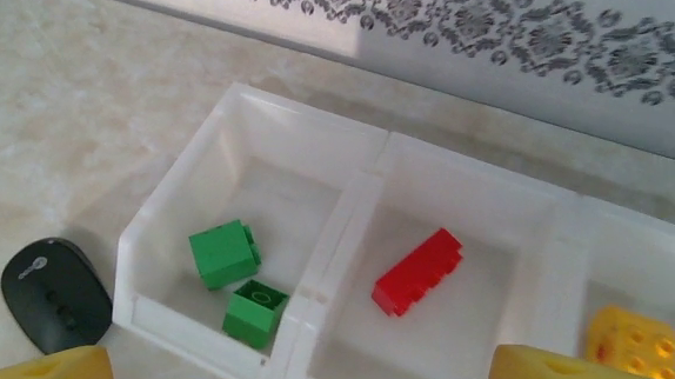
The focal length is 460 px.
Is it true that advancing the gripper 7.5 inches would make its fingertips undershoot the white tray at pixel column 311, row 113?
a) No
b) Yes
b
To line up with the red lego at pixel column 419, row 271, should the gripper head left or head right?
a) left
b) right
b
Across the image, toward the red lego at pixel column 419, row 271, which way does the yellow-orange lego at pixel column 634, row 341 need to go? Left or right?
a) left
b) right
a
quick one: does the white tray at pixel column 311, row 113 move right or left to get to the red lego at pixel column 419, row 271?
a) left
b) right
b
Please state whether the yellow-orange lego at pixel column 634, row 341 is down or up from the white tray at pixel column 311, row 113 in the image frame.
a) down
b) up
a
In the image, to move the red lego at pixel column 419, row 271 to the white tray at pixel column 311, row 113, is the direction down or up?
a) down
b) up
b
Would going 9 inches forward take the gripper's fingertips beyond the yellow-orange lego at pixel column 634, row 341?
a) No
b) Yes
b
